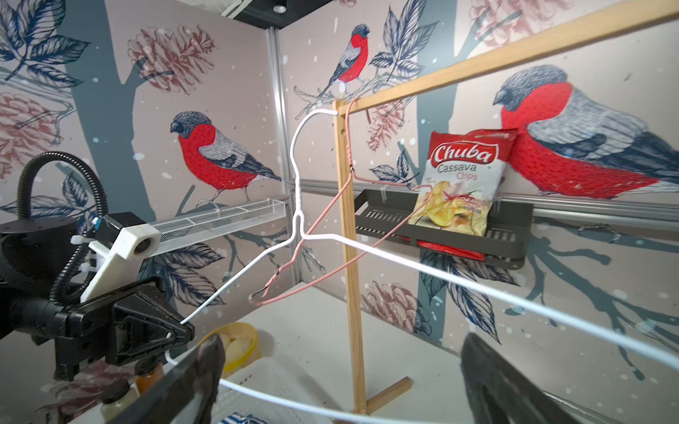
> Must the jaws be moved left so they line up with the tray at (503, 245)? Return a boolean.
false
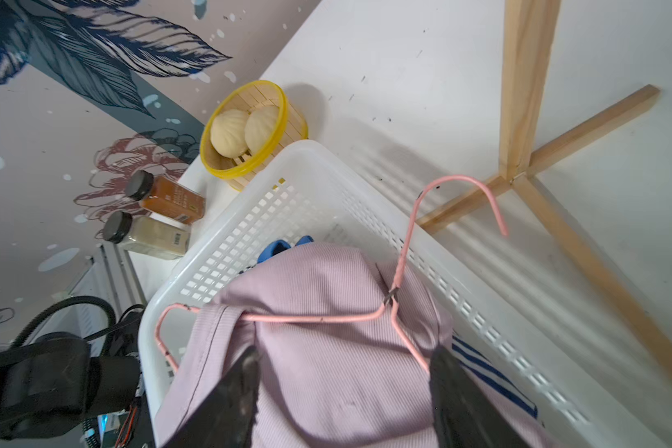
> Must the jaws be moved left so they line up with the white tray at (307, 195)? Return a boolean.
true
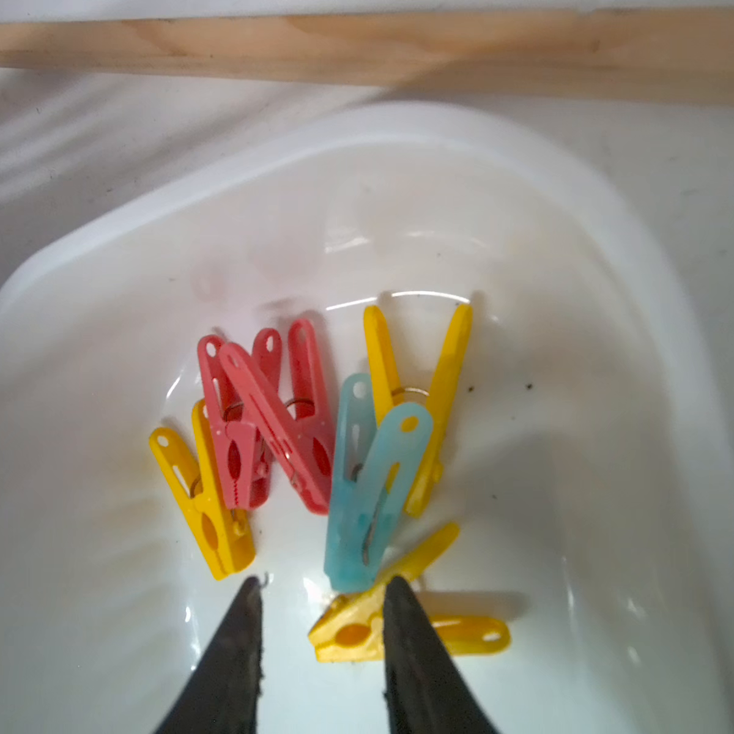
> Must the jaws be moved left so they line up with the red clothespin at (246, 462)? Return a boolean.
true
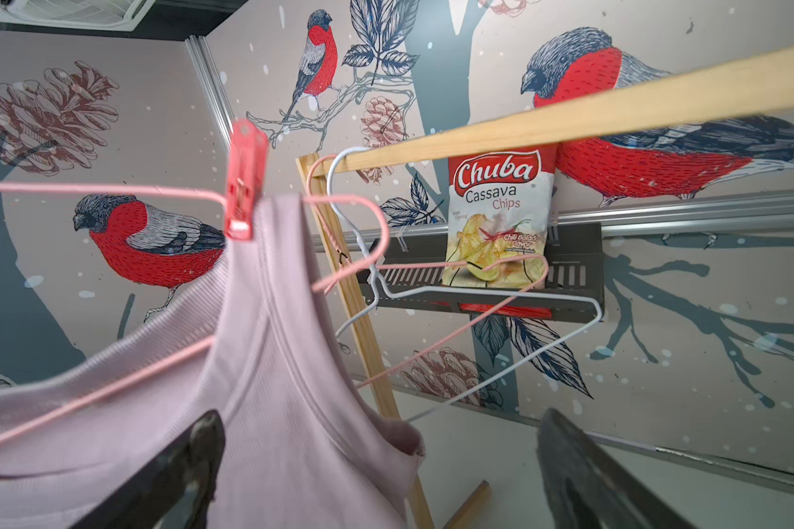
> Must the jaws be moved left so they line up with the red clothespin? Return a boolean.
true
